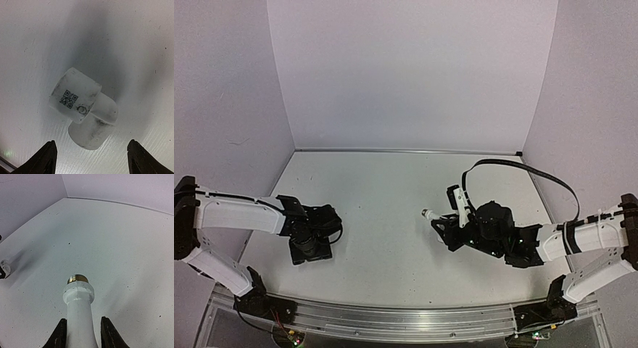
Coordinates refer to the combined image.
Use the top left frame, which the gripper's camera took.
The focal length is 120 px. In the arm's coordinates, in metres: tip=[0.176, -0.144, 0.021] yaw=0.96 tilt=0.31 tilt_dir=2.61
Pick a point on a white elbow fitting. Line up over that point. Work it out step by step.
White elbow fitting: pixel (84, 108)
Where the gripper would land: (94, 147)
Gap right in the picture ≈ -0.006 m
Gap up in the picture ≈ 0.037 m
Picture right, in the arm's axes = (cos(yaw), sin(yaw)) = (cos(0.96), sin(0.96)) = (0.574, 0.819)
Picture up, in the arm's axes = (-sin(yaw), cos(yaw)) = (-0.819, 0.574)
Move = gap right × picture right + gap up × picture up = -0.006 × (0.574, 0.819) + 0.037 × (-0.819, 0.574) = (-0.034, 0.016) m
Goal = tip + move = (0.176, -0.144) + (-0.034, 0.016) = (0.142, -0.128) m
Distance to move = √((-0.034)² + 0.016²) = 0.038 m
Already lined up (within 0.02 m)? 0.038 ≥ 0.02, so no
